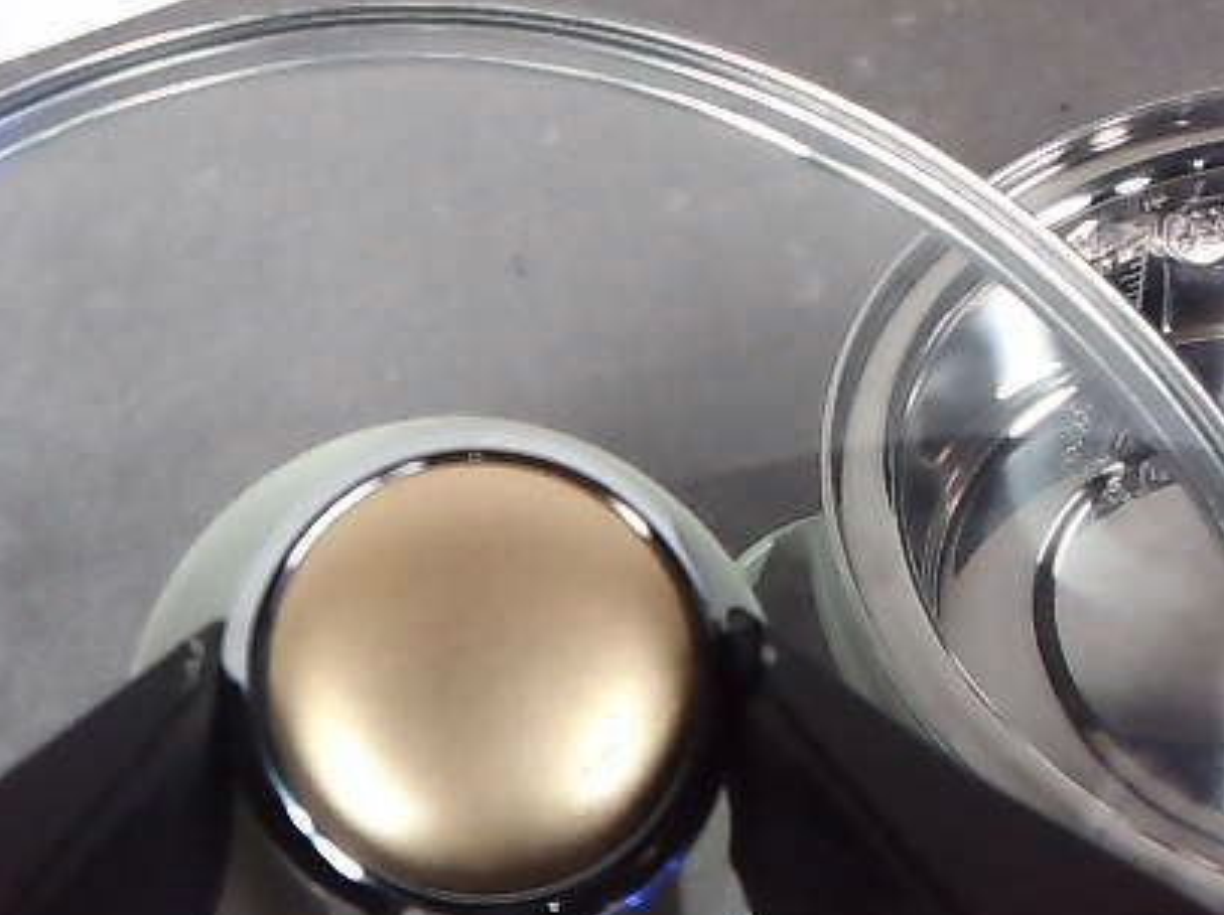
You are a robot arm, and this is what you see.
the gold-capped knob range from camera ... 11.1 centimetres.
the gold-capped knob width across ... 3.6 centimetres.
